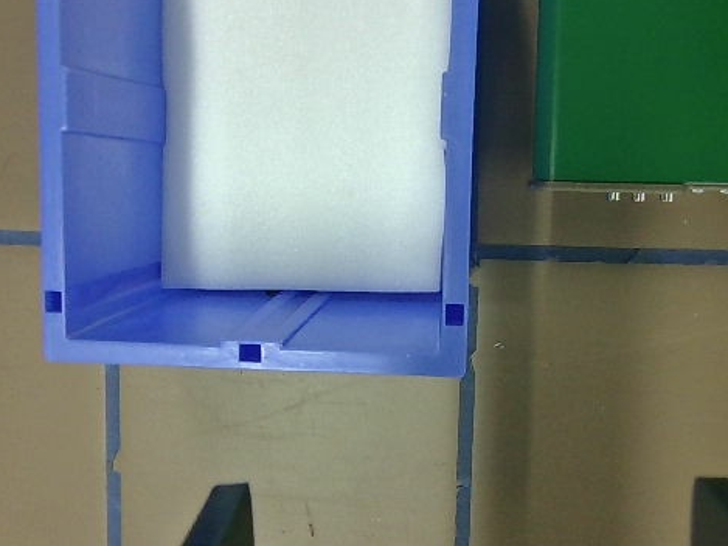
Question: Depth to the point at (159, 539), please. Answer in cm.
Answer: Maybe 52.3 centimetres.

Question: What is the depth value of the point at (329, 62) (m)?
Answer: Estimated at 0.427 metres.

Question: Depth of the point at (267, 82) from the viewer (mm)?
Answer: The camera is 433 millimetres from the point at (267, 82).

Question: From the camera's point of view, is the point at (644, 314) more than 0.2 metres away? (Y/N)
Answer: Y

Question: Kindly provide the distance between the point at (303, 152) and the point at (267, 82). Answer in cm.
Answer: roughly 4.7 centimetres

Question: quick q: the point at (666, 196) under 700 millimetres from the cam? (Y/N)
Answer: Y

